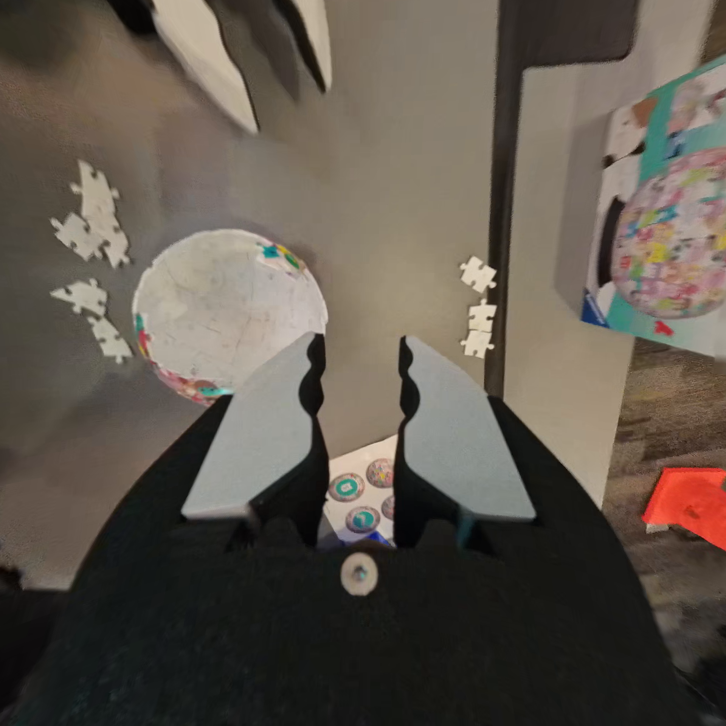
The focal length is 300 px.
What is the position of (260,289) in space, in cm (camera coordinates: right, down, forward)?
(-6.6, -4.7, 19.5)

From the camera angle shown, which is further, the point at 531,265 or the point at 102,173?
the point at 531,265

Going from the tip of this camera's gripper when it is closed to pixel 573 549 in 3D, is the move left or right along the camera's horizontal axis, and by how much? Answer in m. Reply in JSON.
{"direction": "right", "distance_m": 0.039}

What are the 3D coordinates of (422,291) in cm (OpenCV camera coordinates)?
(6.1, -7.2, 31.0)

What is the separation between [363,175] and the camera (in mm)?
268

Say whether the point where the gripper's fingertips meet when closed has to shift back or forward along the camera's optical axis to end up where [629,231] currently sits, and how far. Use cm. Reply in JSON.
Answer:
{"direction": "forward", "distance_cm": 12.7}

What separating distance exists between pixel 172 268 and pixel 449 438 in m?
0.200

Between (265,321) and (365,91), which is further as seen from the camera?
(365,91)

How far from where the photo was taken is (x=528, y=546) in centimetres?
5.7

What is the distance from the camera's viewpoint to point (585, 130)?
0.273 m

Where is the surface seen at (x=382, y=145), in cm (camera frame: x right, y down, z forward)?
(1.6, -18.7, 26.1)

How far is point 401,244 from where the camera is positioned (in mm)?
291

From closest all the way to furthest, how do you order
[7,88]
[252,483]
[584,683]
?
1. [584,683]
2. [252,483]
3. [7,88]

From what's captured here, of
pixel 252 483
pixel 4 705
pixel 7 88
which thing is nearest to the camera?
pixel 252 483

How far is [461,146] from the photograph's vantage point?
0.878ft

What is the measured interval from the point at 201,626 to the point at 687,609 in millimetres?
2851

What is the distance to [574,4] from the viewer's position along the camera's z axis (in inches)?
9.45

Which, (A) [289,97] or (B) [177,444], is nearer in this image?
(B) [177,444]

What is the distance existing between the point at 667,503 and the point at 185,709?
2.004 meters

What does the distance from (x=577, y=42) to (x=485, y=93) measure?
0.268 feet

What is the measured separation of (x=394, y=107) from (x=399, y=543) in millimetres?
483

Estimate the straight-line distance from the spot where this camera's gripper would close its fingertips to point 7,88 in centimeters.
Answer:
33.2

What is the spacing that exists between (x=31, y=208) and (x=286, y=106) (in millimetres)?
225

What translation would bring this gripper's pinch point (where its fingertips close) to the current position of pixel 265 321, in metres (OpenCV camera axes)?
(-0.063, -0.017, 0.054)

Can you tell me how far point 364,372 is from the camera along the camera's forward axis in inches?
13.09

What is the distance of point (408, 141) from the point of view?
0.262m

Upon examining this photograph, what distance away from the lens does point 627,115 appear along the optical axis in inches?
10.17
